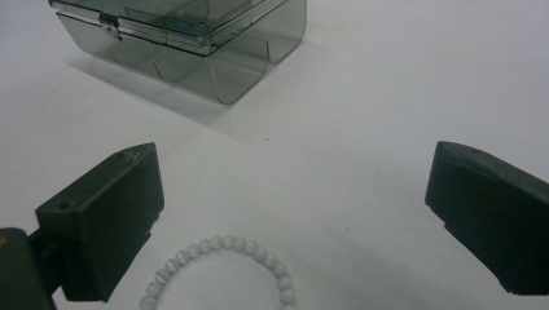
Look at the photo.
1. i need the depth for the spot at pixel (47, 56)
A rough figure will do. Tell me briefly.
Somewhere near 29 centimetres.
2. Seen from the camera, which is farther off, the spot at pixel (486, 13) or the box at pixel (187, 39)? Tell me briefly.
The spot at pixel (486, 13), by depth.
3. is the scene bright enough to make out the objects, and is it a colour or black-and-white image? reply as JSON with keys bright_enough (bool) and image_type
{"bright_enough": true, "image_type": "colour"}
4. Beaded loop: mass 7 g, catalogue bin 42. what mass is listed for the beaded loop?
7 g
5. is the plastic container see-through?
Yes, the plastic container is see-through.
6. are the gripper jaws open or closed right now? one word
Open
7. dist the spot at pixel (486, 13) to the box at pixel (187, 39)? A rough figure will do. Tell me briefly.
Around 27 centimetres, point to point.
